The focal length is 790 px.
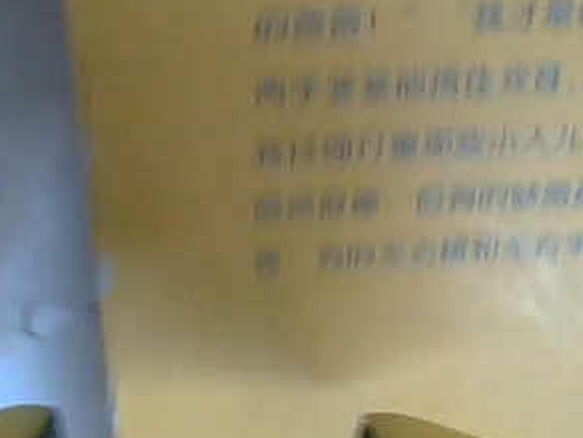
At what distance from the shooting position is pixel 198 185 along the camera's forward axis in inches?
3.40

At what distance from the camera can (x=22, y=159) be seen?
0.09 metres

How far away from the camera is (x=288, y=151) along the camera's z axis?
0.280 feet

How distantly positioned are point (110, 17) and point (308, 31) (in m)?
0.02

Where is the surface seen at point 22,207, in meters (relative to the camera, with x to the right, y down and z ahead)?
(-0.034, -0.001, 0.096)

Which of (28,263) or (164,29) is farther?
(28,263)

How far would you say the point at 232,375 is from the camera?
100mm

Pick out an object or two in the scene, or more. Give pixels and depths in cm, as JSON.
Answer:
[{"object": "printed yellow cover", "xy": [476, 77], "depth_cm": 8.3}]

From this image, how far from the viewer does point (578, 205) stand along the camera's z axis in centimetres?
9.1

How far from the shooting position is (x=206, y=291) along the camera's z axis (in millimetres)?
93

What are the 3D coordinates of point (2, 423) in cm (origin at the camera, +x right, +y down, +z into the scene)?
(-3.1, 2.2, 8.4)

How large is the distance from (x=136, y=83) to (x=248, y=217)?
0.065 ft

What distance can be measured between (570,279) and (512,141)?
0.78 inches

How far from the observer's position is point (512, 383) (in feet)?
0.34

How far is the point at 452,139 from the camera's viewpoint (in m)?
0.09

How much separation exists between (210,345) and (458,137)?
3.9cm
